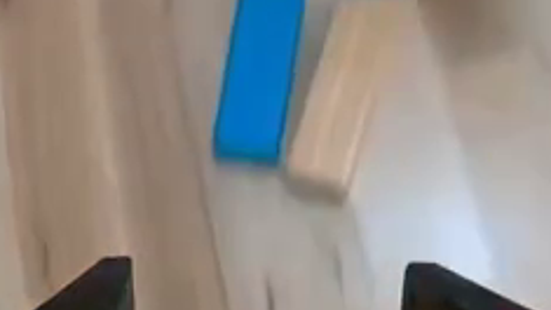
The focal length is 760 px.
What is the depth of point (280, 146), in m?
0.296
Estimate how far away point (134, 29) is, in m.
0.322
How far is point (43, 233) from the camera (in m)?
0.306
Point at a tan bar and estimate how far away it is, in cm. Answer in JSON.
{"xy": [343, 95], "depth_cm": 29.2}
